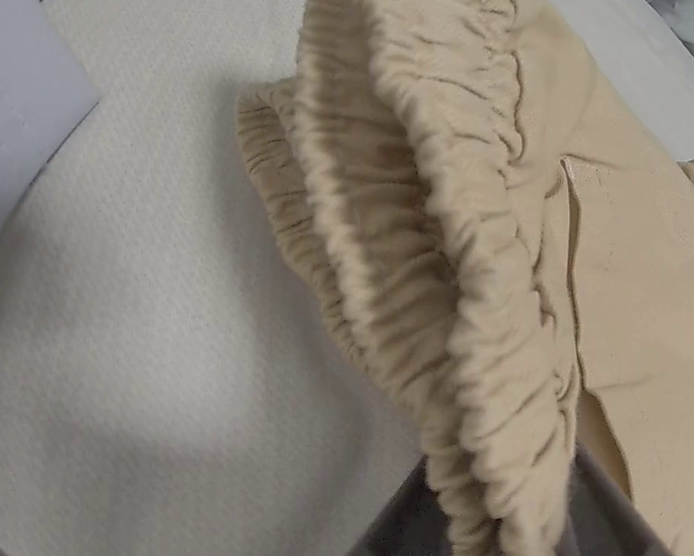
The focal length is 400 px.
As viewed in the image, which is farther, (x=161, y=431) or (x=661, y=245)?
(x=661, y=245)

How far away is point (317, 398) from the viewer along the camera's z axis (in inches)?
3.52

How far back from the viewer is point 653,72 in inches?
13.25

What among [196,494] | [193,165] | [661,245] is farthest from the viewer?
[661,245]

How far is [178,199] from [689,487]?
176mm

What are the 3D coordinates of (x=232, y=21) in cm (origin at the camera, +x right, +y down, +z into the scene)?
(-4.0, -7.4, 11.0)

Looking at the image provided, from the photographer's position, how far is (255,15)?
4.46 inches

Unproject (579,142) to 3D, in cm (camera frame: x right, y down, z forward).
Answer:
(7.0, -4.1, 10.3)

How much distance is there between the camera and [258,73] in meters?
0.109

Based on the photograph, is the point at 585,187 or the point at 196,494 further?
the point at 585,187

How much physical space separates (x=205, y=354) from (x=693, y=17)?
148.8 cm

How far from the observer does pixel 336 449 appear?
8.7cm

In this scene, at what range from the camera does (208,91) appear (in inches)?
3.95

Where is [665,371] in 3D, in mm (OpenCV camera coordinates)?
(103, 37, 105)

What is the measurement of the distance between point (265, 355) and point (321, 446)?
0.022 metres

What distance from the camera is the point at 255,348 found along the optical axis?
88 millimetres

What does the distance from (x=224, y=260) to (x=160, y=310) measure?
1.7cm

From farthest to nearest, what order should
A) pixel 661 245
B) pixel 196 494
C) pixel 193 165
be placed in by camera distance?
pixel 661 245
pixel 193 165
pixel 196 494

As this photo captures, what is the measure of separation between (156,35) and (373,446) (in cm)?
11.6

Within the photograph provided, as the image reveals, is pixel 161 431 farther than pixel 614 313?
No

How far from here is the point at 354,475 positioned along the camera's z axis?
86 mm

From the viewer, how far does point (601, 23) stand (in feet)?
0.977
